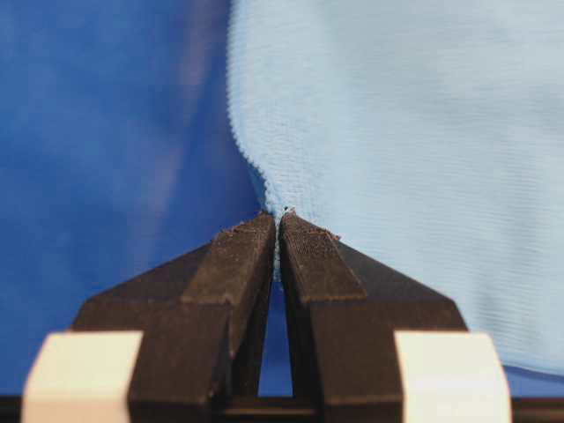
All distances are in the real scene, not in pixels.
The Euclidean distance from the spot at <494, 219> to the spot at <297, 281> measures 13.2 centimetres.
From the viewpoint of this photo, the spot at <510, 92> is 22.2 centimetres away.
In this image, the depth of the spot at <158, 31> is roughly 27.7 centimetres.
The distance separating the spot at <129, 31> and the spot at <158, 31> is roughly 1.5 centimetres.
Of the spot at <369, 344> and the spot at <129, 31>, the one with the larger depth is the spot at <129, 31>.
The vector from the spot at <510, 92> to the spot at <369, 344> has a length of 17.4 centimetres.
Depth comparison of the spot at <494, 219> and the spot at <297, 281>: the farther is the spot at <494, 219>.
